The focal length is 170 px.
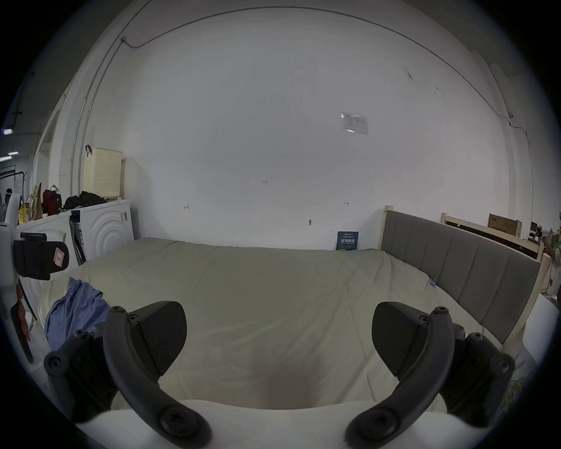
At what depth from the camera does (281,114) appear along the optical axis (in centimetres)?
106.6

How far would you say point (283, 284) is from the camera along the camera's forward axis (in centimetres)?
69.2

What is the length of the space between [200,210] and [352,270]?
3.790 feet

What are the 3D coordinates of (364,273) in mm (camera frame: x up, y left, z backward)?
(-250, -430, -761)

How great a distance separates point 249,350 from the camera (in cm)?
35.4

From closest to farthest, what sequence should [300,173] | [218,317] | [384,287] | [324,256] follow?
[218,317]
[384,287]
[324,256]
[300,173]

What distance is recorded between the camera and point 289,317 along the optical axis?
49.0cm

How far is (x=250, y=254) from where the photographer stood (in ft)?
3.393

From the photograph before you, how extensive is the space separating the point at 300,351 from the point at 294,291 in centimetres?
28.9

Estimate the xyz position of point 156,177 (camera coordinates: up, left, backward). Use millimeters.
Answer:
(422, 1110, -1173)

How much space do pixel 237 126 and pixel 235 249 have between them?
2.995 ft

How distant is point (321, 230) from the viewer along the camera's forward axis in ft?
4.040

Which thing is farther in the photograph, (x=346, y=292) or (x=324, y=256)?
(x=324, y=256)

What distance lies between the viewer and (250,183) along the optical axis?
1.175 meters

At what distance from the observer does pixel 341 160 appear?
1125 mm

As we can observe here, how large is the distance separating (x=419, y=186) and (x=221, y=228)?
5.726 feet

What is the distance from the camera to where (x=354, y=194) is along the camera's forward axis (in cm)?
117.2

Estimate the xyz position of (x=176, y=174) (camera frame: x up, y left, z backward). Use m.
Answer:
(0.422, 0.874, -1.168)

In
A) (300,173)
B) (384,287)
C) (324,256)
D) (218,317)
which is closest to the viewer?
(218,317)

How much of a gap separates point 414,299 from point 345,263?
44.8cm

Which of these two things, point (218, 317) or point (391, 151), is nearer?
point (218, 317)

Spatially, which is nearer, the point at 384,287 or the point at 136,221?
the point at 384,287

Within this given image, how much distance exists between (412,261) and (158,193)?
6.434 feet
